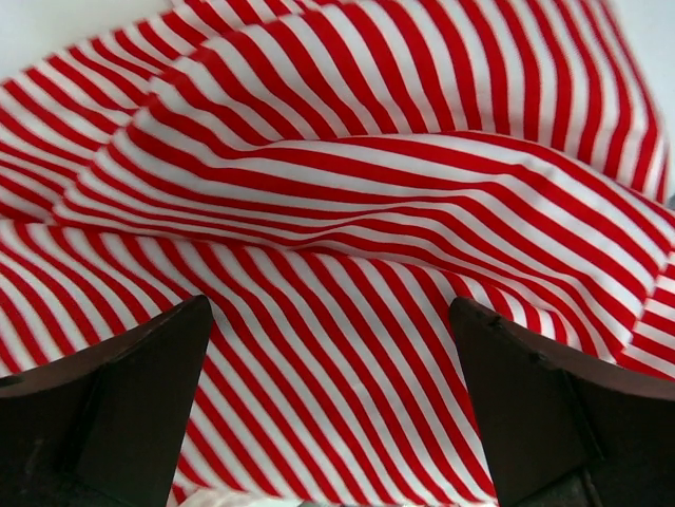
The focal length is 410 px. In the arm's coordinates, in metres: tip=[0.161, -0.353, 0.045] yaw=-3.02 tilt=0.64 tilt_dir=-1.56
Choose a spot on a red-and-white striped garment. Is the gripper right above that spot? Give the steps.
Red-and-white striped garment: pixel (331, 168)
Spot straight below the gripper: (333, 310)
Offset right in the image ≈ -0.002 m
Offset up in the image ≈ 0.051 m
Image right, in the arm's axes = (cos(yaw), sin(yaw)) = (cos(-3.02), sin(-3.02)) = (-0.993, -0.121)
Image up, in the arm's axes = (-sin(yaw), cos(yaw)) = (0.121, -0.993)
Move = offset right × image right + offset up × image up = -0.002 × (-0.993, -0.121) + 0.051 × (0.121, -0.993) = (0.008, -0.050) m
Goal = tip + move = (0.161, -0.353) + (0.008, -0.050) = (0.169, -0.403) m
Length of the move = √(0.008² + (-0.050)²) = 0.051 m
Lined up (within 0.02 m)? 0.051 ≥ 0.02, so no
